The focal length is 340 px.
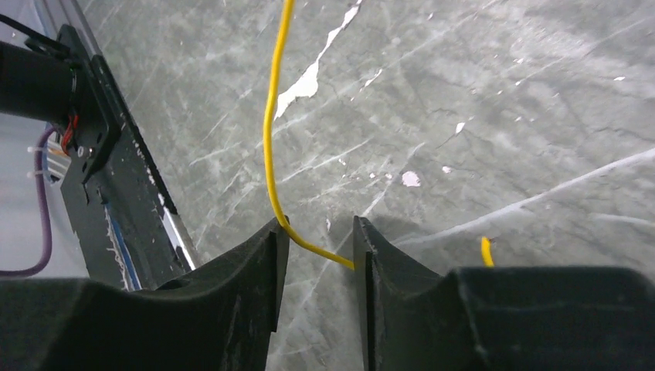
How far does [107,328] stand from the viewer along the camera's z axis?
38mm

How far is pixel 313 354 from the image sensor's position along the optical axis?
0.162m

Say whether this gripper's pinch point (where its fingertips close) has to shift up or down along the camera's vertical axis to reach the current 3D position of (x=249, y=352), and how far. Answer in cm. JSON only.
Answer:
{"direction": "down", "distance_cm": 2.4}

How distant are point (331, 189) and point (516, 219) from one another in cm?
8.2

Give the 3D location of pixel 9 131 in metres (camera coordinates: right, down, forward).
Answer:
(-0.470, -0.077, 0.482)

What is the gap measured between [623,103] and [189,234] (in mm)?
233

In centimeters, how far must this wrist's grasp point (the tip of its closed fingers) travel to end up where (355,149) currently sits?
4.0

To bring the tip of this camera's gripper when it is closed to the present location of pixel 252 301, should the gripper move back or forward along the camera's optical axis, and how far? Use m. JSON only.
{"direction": "back", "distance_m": 0.061}

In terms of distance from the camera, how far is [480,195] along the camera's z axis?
0.128 metres

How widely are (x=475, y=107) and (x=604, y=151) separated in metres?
0.045

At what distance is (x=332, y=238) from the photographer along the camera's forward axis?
0.163 metres

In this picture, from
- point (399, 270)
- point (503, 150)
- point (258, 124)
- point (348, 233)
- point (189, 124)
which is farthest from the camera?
point (189, 124)

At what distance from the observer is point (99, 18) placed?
35.0 centimetres

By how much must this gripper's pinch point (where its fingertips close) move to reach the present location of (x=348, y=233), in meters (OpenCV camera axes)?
(0.013, 0.004, 0.009)

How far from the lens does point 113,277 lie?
264 millimetres

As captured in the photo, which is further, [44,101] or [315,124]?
[44,101]

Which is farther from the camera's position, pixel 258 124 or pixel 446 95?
pixel 258 124

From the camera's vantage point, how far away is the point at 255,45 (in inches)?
8.19

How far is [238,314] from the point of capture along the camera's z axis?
7.6cm

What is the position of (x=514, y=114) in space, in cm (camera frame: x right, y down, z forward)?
(6.8, -2.6, 12.4)

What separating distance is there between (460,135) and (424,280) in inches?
3.05

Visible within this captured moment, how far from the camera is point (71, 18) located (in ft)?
1.278

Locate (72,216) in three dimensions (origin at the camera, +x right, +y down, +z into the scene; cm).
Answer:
(-25.3, 3.2, 32.2)

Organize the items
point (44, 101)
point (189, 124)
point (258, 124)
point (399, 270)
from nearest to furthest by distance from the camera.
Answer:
point (399, 270) < point (258, 124) < point (189, 124) < point (44, 101)

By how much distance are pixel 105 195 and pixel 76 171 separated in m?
0.065

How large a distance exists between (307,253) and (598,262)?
0.387ft

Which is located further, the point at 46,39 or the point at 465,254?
the point at 46,39
